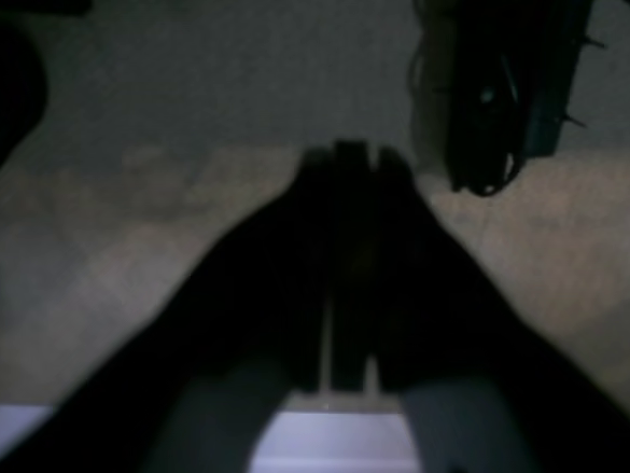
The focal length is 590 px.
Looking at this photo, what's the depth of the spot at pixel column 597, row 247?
About 33.7 inches.
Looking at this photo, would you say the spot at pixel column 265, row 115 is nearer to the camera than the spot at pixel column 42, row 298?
Yes.
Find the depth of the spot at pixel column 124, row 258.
About 35.5 inches.
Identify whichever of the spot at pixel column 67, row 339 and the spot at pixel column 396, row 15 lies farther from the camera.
The spot at pixel column 67, row 339.
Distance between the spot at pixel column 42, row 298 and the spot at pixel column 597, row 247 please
About 34.6 inches.
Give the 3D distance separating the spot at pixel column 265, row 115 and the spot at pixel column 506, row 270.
About 17.6 inches.
